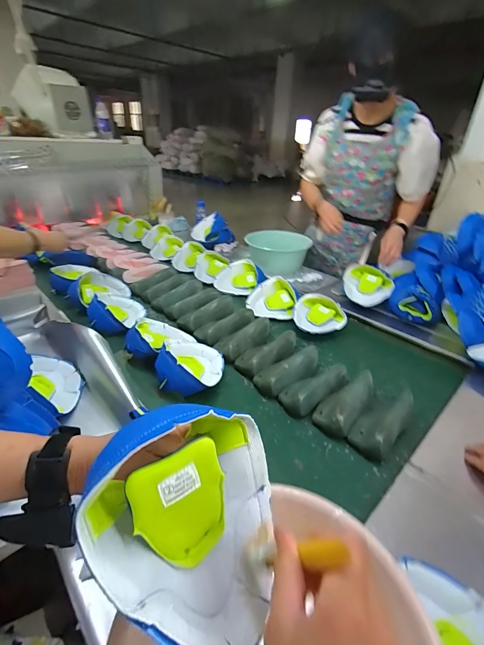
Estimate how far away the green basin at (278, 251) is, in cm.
155.4
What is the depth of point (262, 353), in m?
0.89
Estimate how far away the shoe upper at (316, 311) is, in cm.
108.8
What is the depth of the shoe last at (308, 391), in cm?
80.7
